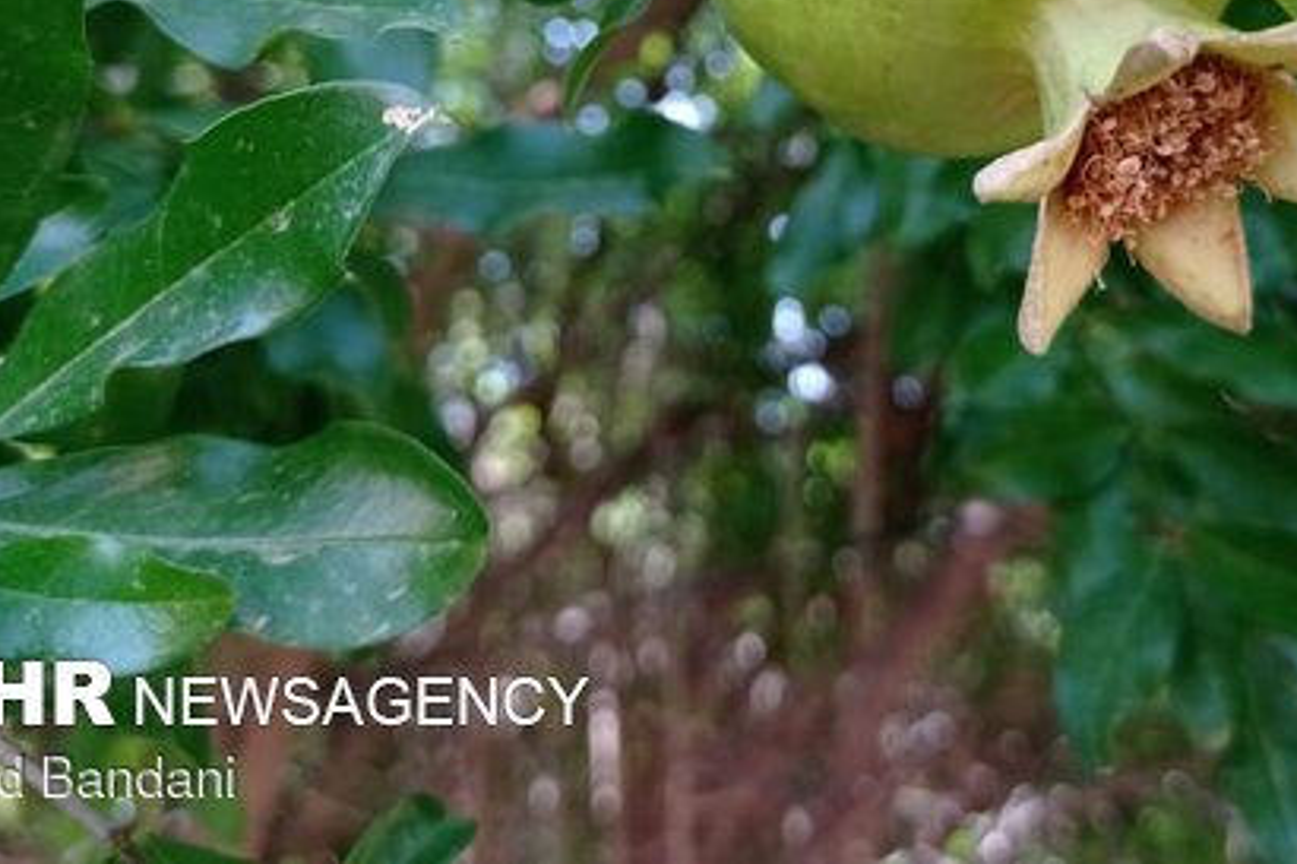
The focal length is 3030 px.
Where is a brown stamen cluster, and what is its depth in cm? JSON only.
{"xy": [1168, 147], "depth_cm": 31.2}
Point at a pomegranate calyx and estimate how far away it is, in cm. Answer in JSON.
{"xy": [1181, 166], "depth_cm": 31.4}
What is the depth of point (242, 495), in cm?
31.9
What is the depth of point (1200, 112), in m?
0.312
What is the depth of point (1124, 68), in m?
0.302
